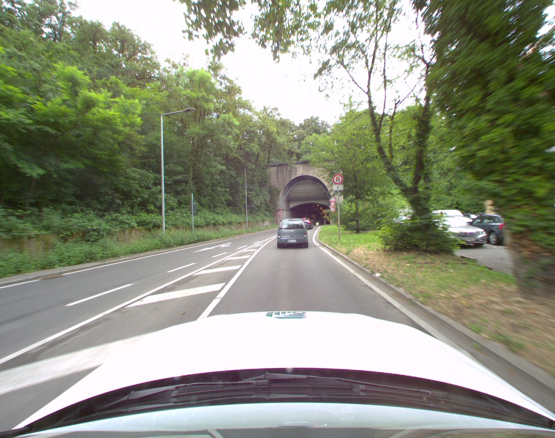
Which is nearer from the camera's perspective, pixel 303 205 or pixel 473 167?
pixel 473 167

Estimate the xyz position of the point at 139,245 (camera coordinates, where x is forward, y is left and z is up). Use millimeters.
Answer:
(12778, 7027, -1349)

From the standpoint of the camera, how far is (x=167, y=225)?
16654 mm

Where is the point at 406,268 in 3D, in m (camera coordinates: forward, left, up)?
(6.12, -3.22, -1.22)

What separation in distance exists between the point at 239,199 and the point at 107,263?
72.9 feet

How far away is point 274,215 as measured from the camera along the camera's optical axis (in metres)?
52.0

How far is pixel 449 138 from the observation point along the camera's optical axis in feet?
12.1

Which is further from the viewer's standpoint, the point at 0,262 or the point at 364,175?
the point at 364,175

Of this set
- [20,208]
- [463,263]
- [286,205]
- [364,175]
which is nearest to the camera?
[463,263]

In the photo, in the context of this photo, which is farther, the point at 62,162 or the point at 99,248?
the point at 62,162

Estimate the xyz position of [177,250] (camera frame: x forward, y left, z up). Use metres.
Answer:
(13.80, 5.51, -1.72)

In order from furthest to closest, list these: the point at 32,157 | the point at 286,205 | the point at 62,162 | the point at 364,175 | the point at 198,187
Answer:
the point at 286,205, the point at 198,187, the point at 364,175, the point at 62,162, the point at 32,157

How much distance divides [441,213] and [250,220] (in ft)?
93.5

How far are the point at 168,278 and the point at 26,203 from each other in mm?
8523

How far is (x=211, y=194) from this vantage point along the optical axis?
25.8 meters

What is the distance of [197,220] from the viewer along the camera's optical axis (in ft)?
66.3

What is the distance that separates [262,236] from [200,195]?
842cm

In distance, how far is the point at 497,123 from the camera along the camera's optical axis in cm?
314

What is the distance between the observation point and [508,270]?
347 centimetres

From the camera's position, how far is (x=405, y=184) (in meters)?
8.07

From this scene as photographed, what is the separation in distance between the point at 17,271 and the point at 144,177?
466 inches

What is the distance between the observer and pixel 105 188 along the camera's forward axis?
541 inches

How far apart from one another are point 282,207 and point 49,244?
4569cm
